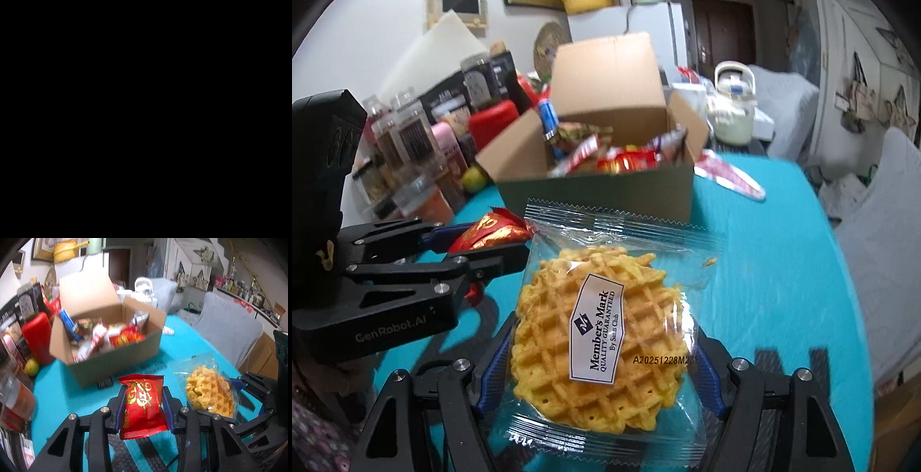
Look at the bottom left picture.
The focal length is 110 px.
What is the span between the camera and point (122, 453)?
138 mm

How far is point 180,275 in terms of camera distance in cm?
148.0

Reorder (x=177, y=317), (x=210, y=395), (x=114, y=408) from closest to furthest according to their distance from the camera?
(x=114, y=408), (x=210, y=395), (x=177, y=317)

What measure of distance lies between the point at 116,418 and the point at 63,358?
16.2cm

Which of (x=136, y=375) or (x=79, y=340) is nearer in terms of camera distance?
(x=136, y=375)

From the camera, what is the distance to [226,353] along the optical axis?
50.3cm

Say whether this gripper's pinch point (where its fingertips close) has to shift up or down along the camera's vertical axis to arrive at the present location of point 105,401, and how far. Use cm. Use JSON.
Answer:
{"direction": "down", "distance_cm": 5.2}

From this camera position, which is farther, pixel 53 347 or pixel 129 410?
pixel 53 347

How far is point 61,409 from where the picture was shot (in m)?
0.178

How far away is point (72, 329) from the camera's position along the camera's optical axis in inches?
9.82

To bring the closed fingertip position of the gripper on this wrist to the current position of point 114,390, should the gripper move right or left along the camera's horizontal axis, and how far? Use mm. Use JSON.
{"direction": "left", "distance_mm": 63}

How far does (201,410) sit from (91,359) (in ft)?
0.618

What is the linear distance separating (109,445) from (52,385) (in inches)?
8.32

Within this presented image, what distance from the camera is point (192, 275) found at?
5.303ft

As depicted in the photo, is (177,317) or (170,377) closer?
(170,377)

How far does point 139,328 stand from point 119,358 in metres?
0.126

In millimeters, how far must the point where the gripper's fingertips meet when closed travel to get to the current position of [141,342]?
126

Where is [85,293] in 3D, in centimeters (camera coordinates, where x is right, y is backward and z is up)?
(-22.2, -32.6, 25.6)

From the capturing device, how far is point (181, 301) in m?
1.935

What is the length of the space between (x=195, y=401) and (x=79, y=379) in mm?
215

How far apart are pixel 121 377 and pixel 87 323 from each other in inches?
8.80

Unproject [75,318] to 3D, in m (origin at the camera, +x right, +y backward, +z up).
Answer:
(-0.234, -0.308, 0.143)

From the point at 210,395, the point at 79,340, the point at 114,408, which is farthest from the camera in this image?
the point at 79,340

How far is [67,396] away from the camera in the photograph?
20.4cm

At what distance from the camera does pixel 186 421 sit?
0.064 m

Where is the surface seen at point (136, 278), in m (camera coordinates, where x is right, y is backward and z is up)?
(-0.211, -2.702, 2.494)

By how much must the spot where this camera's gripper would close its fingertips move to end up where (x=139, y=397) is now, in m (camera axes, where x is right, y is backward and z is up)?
(-0.004, 0.038, 0.002)
